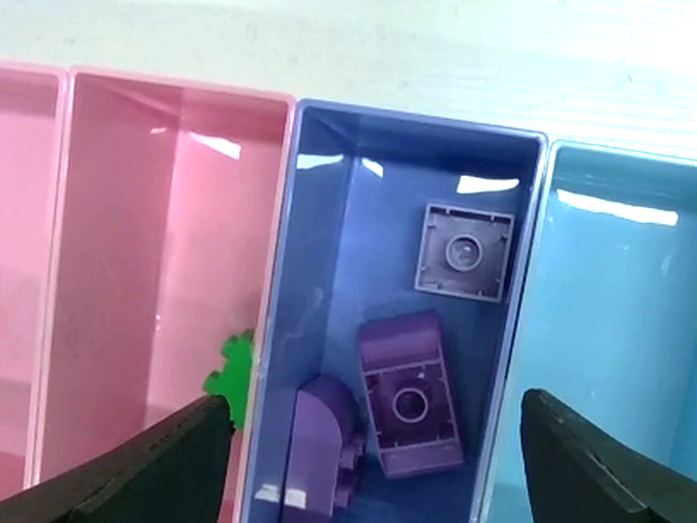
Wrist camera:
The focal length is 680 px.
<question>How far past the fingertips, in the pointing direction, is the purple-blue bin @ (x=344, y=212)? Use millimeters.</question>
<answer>122mm</answer>
